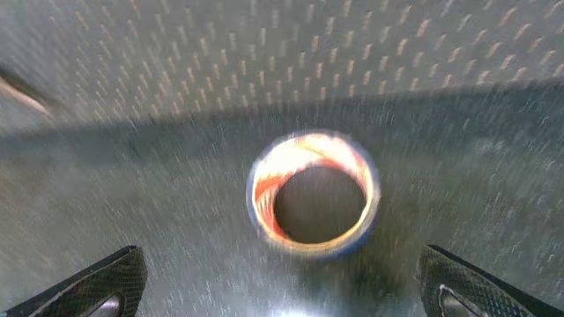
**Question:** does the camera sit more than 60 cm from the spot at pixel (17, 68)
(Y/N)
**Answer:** N

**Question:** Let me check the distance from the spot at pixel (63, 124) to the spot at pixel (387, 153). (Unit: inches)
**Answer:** 15.1 in

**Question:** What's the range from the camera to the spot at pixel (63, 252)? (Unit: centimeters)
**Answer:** 29.2 cm

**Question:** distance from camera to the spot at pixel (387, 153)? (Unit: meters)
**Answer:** 0.242 m

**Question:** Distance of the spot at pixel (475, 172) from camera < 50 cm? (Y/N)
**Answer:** Y

